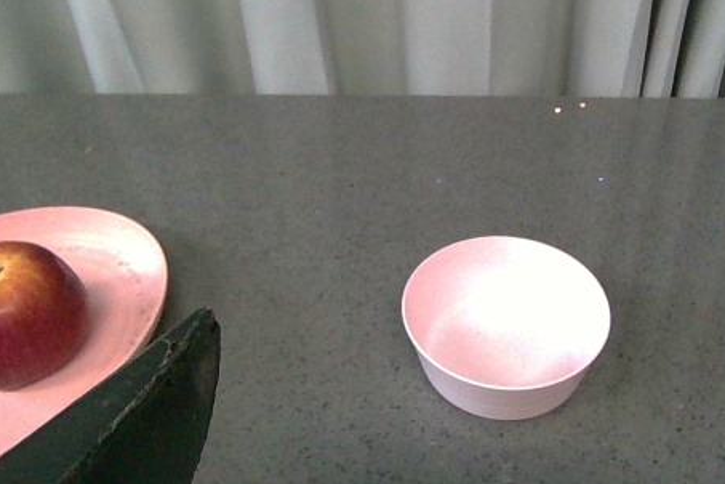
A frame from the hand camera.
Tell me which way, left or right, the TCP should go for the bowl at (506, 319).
Right
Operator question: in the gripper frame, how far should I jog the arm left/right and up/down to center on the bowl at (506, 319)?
4.1 cm right, 22.1 cm down
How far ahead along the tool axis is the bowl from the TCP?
About 24.7 cm
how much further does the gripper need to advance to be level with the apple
About 19.7 cm
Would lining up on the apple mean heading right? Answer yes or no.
No
